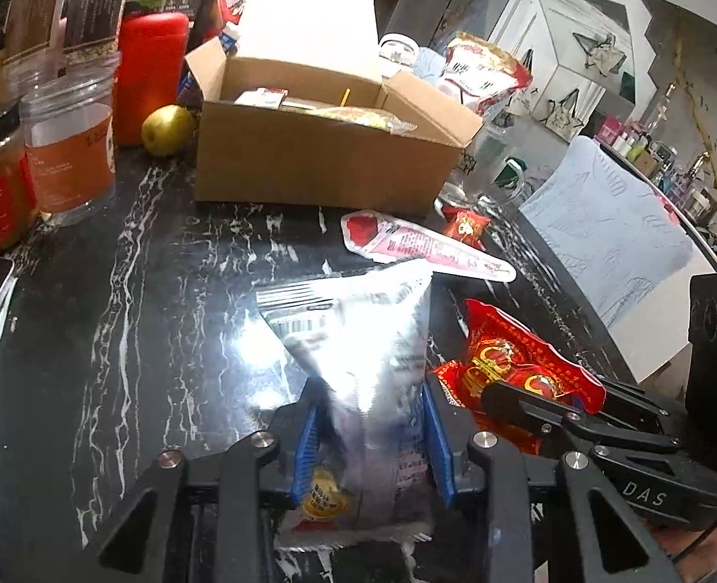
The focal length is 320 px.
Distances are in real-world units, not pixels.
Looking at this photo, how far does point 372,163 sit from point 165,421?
0.774 ft

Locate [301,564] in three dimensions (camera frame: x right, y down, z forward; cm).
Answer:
(-2.6, 11.9, 9.7)

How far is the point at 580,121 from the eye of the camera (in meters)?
1.87

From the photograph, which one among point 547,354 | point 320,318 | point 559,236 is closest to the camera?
point 320,318

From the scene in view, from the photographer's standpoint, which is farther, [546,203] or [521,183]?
[546,203]

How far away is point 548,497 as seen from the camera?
0.191ft

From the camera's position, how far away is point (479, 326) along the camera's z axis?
172 millimetres

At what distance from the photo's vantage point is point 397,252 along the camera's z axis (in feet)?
0.83

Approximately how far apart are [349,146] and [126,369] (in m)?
0.22

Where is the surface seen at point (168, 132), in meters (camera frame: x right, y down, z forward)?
(-0.184, -0.153, 0.234)

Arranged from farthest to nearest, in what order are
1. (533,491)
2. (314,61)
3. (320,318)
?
(314,61) → (320,318) → (533,491)

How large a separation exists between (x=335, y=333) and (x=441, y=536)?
0.12 m

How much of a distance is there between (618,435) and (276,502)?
12.9 centimetres

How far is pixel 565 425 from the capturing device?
102mm

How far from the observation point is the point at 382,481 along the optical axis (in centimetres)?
9.5

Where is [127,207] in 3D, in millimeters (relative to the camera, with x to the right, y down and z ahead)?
(-190, -69, 201)

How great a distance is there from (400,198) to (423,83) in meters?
0.19

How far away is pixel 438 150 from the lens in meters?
0.26

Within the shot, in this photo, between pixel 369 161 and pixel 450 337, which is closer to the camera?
pixel 450 337

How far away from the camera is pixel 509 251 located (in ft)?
1.14

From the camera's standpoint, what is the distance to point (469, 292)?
261 mm

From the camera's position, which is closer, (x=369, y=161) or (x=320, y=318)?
(x=320, y=318)

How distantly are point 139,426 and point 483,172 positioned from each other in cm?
39.3
